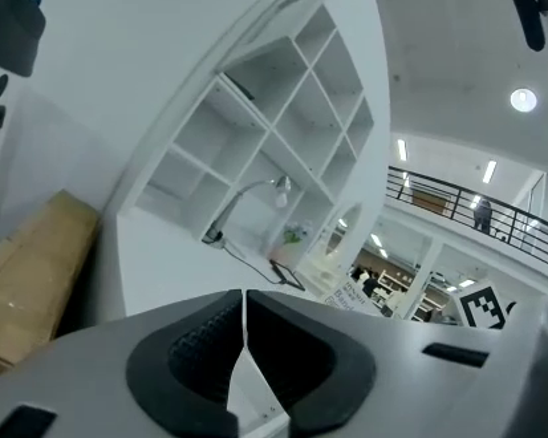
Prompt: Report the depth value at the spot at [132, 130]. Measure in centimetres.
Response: Somewhere near 55.9 cm.

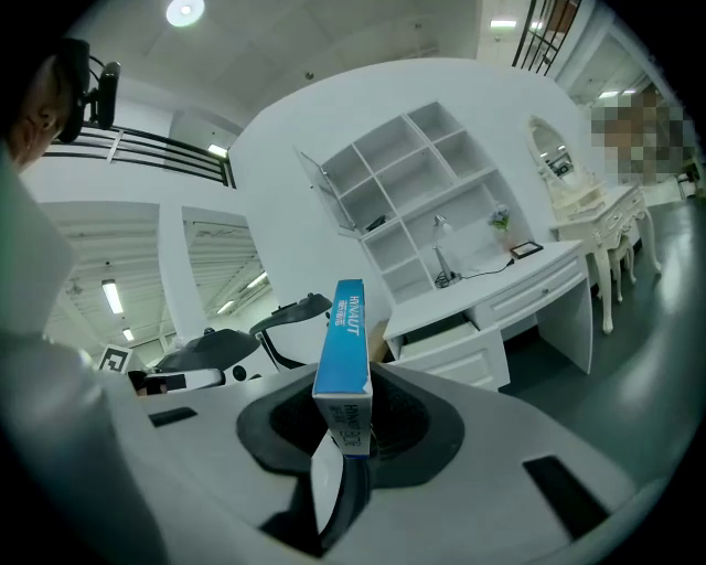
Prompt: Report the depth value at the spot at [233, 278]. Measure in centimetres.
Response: Somewhere near 384.4 cm.

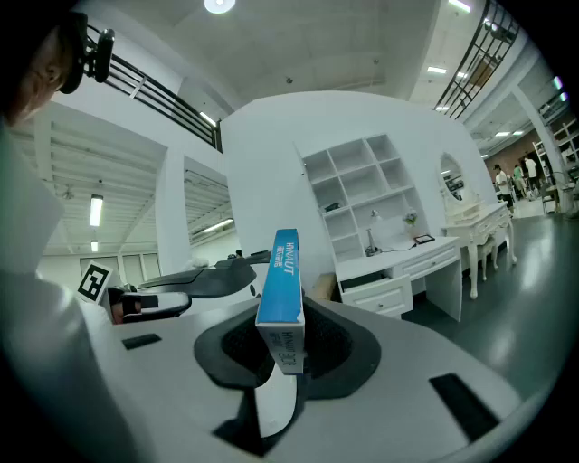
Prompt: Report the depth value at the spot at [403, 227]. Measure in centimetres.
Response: Somewhere near 119.9 cm.

